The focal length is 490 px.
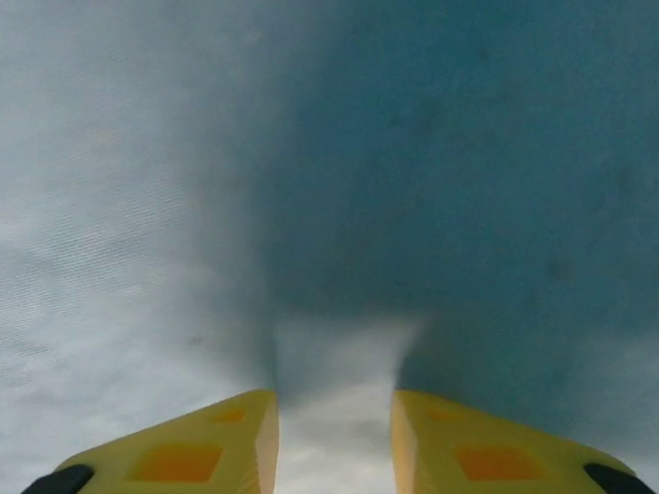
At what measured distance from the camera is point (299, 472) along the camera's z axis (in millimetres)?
108

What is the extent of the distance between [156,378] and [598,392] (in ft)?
0.285

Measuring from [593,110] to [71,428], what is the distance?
132 mm

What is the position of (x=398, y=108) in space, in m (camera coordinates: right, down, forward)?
(0.010, -0.020, 0.071)

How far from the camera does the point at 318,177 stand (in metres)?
0.079

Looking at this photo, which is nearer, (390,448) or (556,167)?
(556,167)

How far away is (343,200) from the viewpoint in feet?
0.261

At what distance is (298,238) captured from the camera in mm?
84

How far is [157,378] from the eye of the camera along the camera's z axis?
107mm

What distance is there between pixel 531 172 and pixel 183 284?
6.5cm

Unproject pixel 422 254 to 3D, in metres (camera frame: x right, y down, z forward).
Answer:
(0.015, 0.001, 0.080)

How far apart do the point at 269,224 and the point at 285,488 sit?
65 millimetres

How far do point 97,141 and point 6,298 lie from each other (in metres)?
0.048

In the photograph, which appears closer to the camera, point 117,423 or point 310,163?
point 310,163

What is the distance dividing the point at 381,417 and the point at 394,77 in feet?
0.209

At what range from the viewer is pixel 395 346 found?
3.50 inches

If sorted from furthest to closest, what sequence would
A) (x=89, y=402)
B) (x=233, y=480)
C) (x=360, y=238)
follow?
(x=89, y=402), (x=360, y=238), (x=233, y=480)

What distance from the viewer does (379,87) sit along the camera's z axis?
0.071 meters

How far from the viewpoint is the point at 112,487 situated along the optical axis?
59 mm

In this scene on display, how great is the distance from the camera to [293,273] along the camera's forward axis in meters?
0.087

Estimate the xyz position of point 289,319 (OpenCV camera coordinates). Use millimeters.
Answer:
(-7, 13, 92)

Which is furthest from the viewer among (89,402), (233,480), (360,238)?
(89,402)
